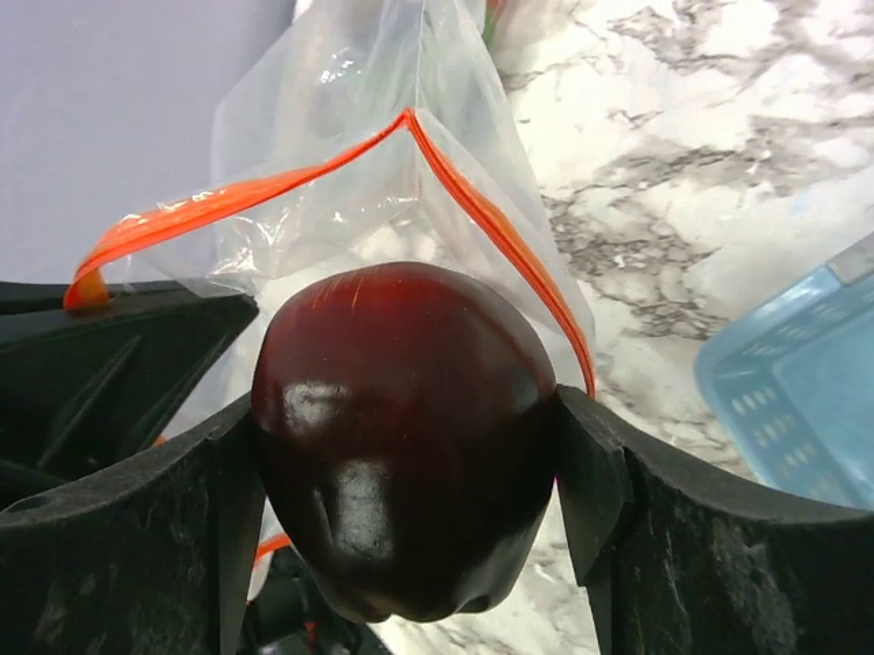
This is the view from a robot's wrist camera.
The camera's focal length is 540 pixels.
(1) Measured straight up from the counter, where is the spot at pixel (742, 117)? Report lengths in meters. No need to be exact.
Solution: 0.00 m
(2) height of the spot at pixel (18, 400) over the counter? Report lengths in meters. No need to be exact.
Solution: 0.29 m
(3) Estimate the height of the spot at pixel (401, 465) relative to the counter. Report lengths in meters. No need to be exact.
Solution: 0.25 m
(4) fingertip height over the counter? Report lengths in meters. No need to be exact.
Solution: 0.22 m
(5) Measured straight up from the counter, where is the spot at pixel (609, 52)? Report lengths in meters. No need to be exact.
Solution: 0.00 m
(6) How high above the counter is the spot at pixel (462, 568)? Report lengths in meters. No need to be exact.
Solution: 0.24 m
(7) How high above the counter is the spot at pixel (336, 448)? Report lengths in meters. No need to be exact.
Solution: 0.26 m
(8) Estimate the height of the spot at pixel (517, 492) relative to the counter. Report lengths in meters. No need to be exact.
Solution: 0.23 m
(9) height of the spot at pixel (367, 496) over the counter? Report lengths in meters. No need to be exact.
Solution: 0.26 m
